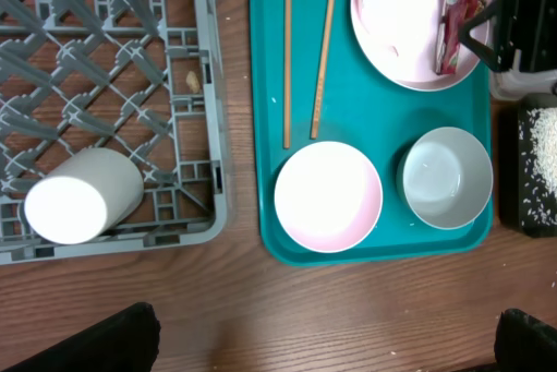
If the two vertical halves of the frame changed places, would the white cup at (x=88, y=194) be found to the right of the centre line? Yes.
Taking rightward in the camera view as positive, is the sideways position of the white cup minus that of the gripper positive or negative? Negative.
